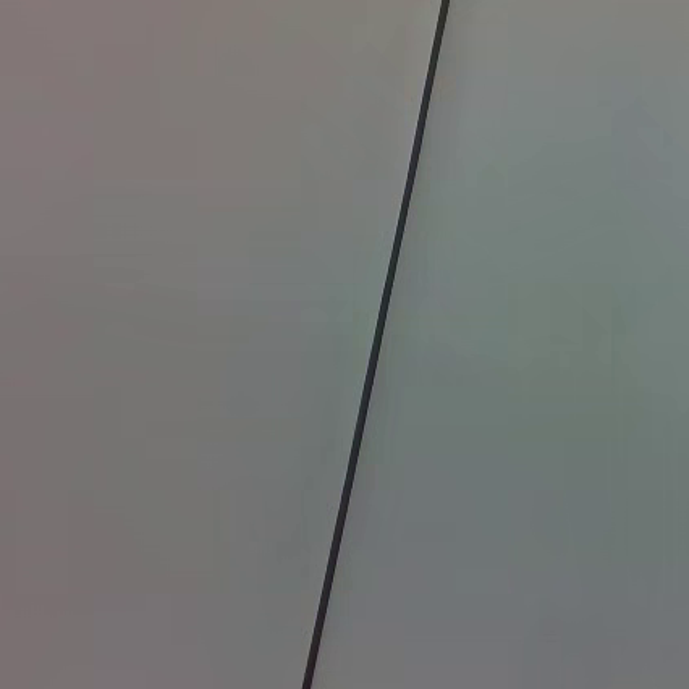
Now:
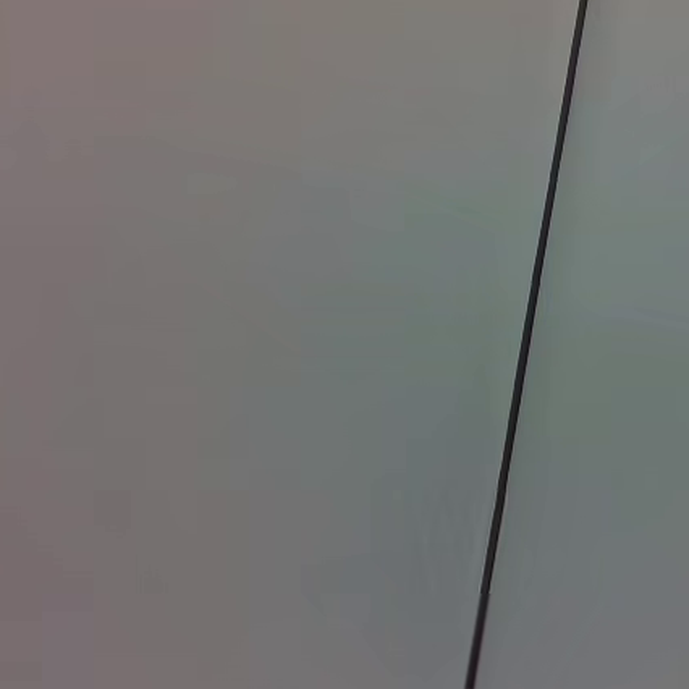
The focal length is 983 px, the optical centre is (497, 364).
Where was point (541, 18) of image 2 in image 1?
[391, 71]
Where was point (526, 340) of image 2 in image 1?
[369, 369]
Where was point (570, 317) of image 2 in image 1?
[411, 349]
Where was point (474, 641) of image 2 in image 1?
[310, 650]
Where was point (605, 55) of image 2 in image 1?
[451, 108]
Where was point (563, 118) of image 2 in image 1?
[410, 164]
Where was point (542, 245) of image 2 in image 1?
[387, 281]
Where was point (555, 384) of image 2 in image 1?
[395, 410]
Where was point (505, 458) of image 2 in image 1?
[346, 479]
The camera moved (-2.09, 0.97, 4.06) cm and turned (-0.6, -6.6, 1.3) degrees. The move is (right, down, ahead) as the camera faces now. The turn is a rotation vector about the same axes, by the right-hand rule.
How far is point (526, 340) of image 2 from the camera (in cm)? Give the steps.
Match in image 1: (369, 369)
Lens distortion: small
Without the rotation = (369, 369) rotated by (0.6, 6.6, -1.3) degrees = (483, 360)
Shift in x = 483 − 526 = -43 px
Pixels from centre = 483 − 497 = -14 px
Depth = (focal length × move right − pixels from centre × move ahead) / shift = (983 × (-2.09) − (-14) × 4.06) / (-43) = (-2054.47 − (-56.84)) / (-43) = -1997.63 / (-43) = 46.5 cm
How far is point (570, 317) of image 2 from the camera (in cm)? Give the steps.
Match in image 1: (411, 349)
Lens distortion: small
Without the rotation = (411, 349) rotated by (0.6, 6.6, -1.3) degrees = (524, 339)
Shift in x = 524 − 570 = -46 px
Pixels from centre = 524 − 497 = 27 px
Depth = (focal length × move right − pixels from centre × move ahead) / shift = (983 × (-2.09) − 27 × 4.06) / (-46) = (-2054.47 − 109.62) / (-46) = -2164.09 / (-46) = 47.0 cm
